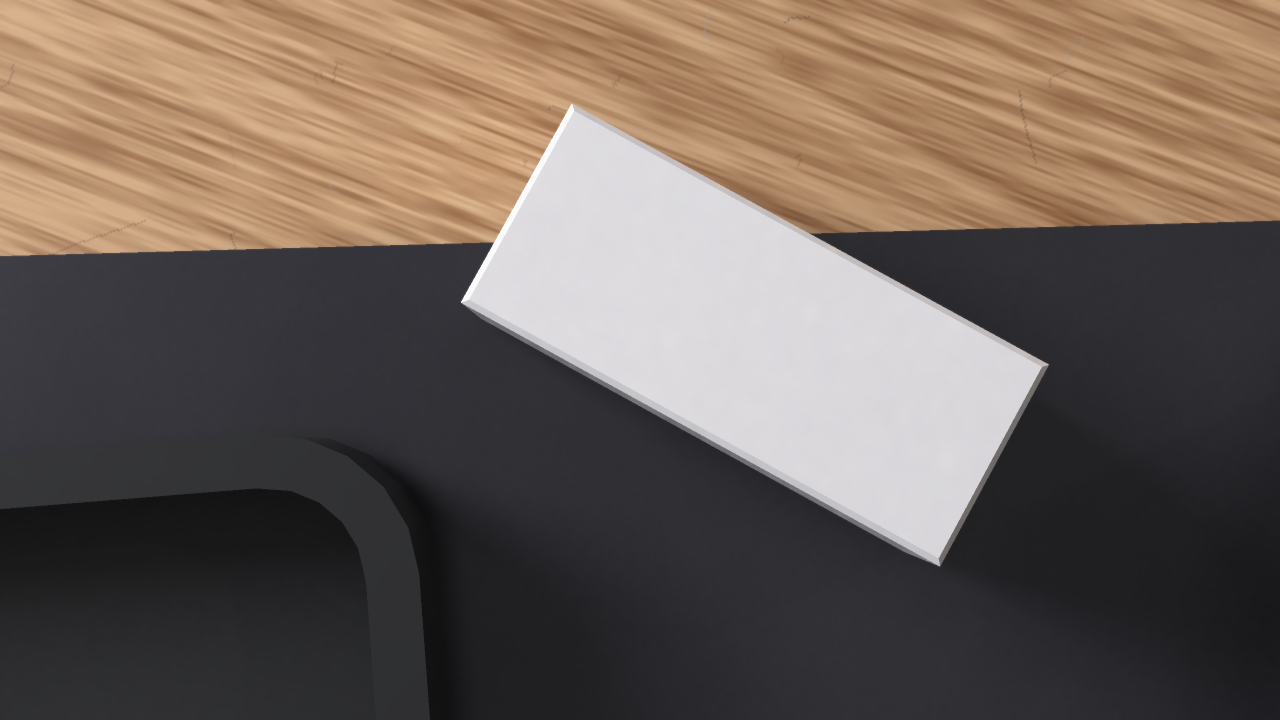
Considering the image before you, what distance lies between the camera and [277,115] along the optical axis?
248 millimetres

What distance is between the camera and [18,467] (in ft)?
0.73

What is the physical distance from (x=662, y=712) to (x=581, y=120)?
8.5 centimetres

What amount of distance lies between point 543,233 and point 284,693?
0.08 metres

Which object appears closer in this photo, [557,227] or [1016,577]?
[557,227]

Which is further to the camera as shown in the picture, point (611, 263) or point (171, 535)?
point (171, 535)

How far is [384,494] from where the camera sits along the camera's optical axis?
0.734ft

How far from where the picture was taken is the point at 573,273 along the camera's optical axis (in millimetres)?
215

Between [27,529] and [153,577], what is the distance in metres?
0.02

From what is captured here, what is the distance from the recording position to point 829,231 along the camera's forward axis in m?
0.25

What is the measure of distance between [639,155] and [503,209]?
0.125ft

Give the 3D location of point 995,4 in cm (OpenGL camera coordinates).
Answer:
(5.2, 5.2, -24.9)

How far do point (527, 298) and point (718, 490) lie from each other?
4.7 centimetres

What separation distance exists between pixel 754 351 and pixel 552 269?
0.03 meters

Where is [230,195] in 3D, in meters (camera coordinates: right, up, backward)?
(-0.060, 0.024, -0.248)

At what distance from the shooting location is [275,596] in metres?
0.24

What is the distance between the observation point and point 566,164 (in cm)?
21.5

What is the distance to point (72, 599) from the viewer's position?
0.24 meters

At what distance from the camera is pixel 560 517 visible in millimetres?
243

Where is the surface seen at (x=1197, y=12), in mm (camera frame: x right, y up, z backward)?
(82, 51, -249)
